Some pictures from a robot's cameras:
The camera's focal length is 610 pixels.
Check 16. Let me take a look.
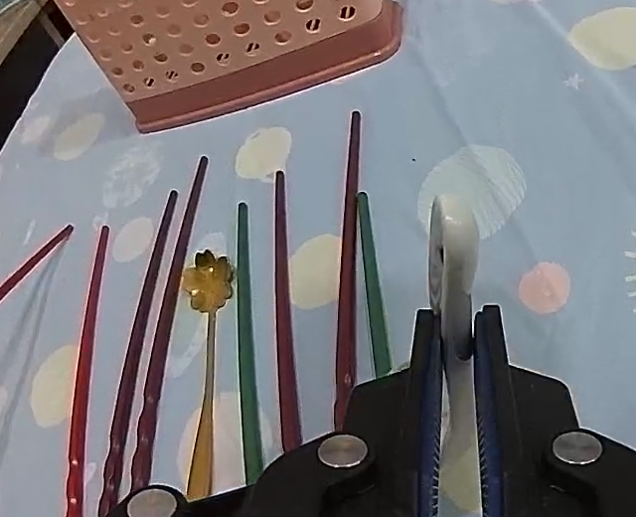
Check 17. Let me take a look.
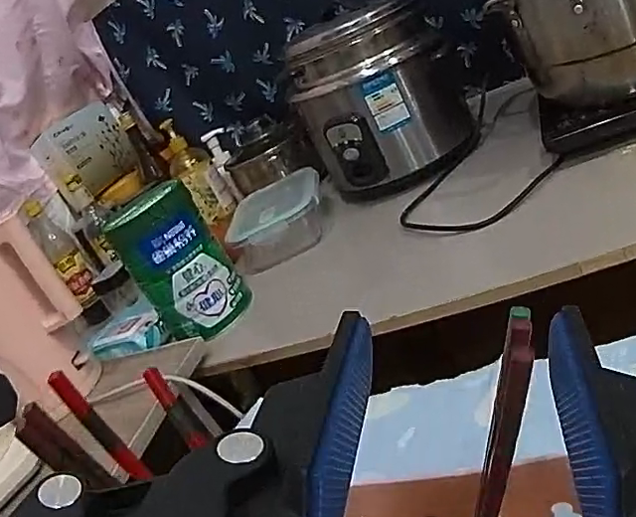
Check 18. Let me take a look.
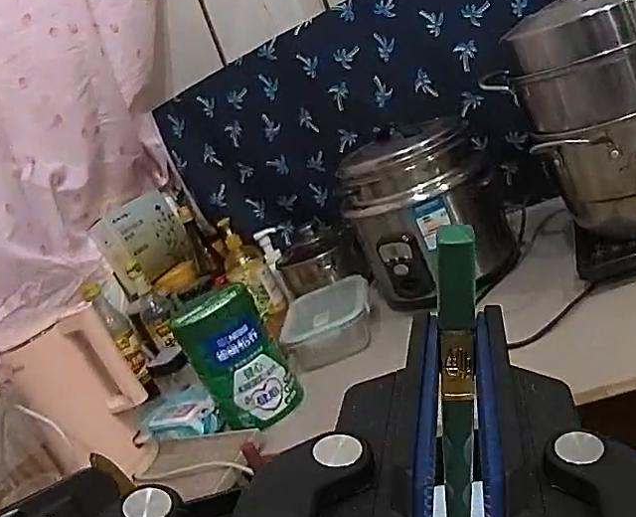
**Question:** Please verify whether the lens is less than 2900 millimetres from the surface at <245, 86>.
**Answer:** Yes

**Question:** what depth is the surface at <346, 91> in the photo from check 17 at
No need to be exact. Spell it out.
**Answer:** Eight hundred twenty-nine millimetres

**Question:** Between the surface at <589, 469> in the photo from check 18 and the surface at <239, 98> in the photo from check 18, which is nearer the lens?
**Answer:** The surface at <589, 469> in the photo from check 18

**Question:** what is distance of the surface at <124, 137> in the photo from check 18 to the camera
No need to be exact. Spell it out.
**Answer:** One thousand two hundred sixty-eight millimetres

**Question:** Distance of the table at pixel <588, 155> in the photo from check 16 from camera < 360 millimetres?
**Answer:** Yes

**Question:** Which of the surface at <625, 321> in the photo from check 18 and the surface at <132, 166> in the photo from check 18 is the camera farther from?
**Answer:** The surface at <132, 166> in the photo from check 18

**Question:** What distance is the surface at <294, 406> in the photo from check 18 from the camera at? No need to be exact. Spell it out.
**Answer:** Eight hundred seventy-five millimetres

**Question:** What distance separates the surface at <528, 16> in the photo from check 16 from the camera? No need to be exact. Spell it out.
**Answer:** Two hundred ninety-two millimetres

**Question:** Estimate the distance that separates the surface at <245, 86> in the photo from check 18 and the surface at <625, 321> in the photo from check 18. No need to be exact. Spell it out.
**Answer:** Nine hundred one millimetres

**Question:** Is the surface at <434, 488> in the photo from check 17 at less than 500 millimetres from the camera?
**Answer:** Yes

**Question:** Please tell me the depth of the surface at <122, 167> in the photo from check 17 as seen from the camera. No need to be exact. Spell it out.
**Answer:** One thousand two hundred thirty-five millimetres

